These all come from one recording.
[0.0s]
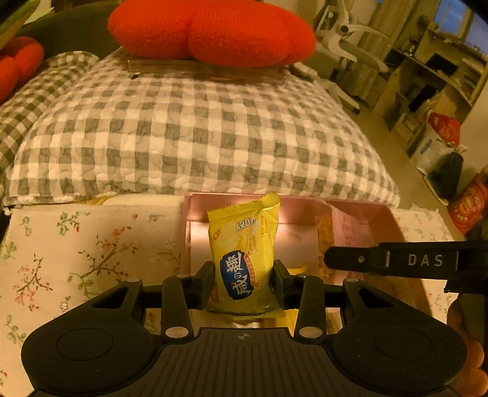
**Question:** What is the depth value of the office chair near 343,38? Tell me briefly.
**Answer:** 1.014 m or so.

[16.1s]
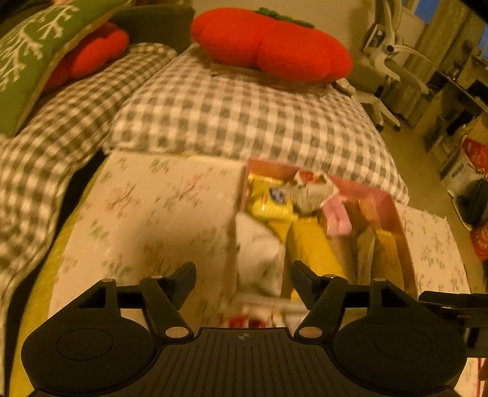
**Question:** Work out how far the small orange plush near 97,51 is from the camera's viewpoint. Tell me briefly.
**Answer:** 0.323 m from the camera.

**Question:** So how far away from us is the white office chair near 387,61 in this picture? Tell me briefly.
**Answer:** Its depth is about 1.035 m.

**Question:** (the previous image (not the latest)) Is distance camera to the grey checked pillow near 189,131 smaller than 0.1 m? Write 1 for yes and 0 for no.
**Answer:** 0

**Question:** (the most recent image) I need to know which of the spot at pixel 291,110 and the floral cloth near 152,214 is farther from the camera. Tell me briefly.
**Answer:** The farther one is the spot at pixel 291,110.

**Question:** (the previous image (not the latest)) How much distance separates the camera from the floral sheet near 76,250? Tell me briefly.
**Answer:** Its depth is about 0.176 m.

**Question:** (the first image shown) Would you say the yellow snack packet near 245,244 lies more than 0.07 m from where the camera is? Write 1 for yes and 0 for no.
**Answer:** 1

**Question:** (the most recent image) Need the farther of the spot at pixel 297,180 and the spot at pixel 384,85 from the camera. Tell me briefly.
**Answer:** The spot at pixel 384,85 is deeper.

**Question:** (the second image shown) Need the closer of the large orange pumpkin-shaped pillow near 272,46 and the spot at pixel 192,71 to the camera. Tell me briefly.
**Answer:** The large orange pumpkin-shaped pillow near 272,46 is closer to the camera.

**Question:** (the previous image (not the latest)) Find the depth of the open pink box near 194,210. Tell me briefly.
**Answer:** I'd say 0.219 m.

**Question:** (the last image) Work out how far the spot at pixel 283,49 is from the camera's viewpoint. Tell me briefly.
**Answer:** 0.319 m or so.

